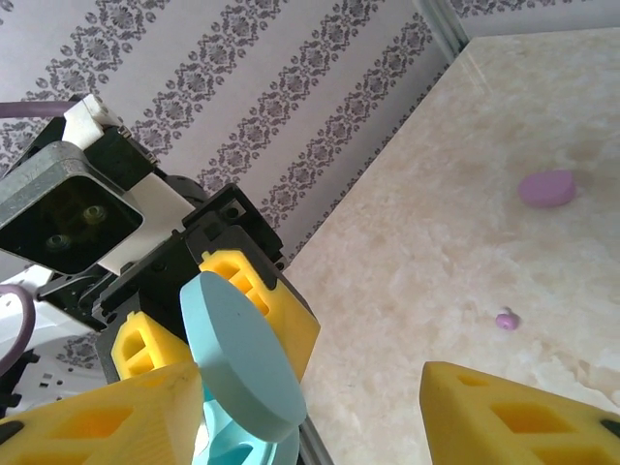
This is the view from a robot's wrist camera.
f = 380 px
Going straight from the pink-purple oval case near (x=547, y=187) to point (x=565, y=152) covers 3.0 inches.
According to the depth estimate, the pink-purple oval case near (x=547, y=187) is 17.7 inches from the camera.
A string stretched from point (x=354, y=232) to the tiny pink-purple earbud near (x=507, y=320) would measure 12.7 inches.
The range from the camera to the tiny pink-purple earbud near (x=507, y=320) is 16.4 inches.
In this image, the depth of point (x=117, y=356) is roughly 6.2 inches.
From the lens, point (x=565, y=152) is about 19.1 inches away.
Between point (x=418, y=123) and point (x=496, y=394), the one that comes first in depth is point (x=496, y=394).
